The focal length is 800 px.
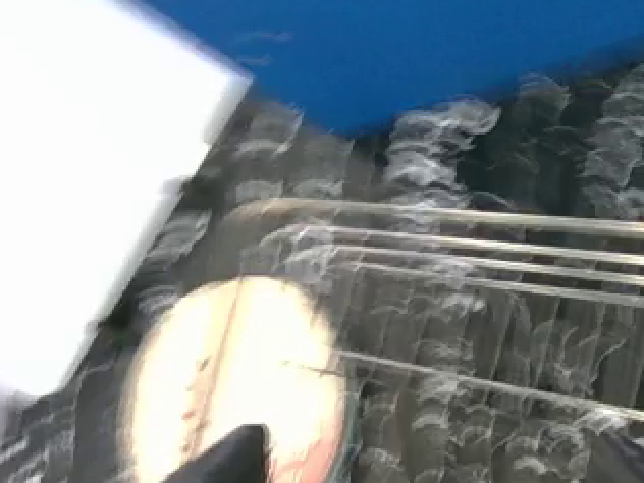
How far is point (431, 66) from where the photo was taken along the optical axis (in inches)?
21.16

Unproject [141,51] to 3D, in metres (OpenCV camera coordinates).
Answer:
(-0.144, -0.152, 0.697)

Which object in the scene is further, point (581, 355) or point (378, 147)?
point (378, 147)

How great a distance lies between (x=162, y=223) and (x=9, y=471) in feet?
1.010

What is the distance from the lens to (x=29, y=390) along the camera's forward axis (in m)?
0.754

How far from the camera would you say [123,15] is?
0.689m

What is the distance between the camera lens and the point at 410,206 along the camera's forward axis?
582 millimetres

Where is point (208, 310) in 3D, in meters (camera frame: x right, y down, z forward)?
(-0.091, 0.058, 0.667)

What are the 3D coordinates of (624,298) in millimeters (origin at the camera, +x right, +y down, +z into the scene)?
(179, 33, 455)

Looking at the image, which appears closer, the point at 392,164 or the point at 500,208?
the point at 500,208

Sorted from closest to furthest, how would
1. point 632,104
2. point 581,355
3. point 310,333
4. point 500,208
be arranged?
1. point 581,355
2. point 632,104
3. point 500,208
4. point 310,333

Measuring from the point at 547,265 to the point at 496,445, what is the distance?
118 mm

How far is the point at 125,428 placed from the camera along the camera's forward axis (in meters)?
0.716

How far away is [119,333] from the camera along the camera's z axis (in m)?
0.744

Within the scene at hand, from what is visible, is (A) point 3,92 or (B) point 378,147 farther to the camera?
(A) point 3,92

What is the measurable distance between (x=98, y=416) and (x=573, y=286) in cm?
46.7

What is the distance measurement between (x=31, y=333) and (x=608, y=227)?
514 mm

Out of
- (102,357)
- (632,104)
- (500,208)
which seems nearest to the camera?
(632,104)

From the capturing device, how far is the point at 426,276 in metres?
0.554

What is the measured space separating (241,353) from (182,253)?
14.9cm

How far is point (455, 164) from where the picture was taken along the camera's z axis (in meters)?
0.568

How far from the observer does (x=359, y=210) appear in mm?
614

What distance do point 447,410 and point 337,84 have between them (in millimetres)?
237
